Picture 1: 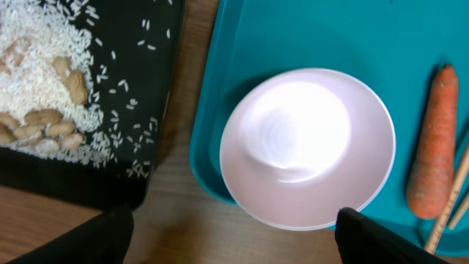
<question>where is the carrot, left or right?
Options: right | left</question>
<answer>right</answer>
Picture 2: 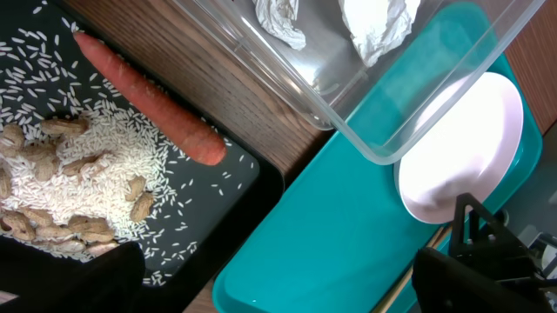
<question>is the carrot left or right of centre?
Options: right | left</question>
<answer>left</answer>
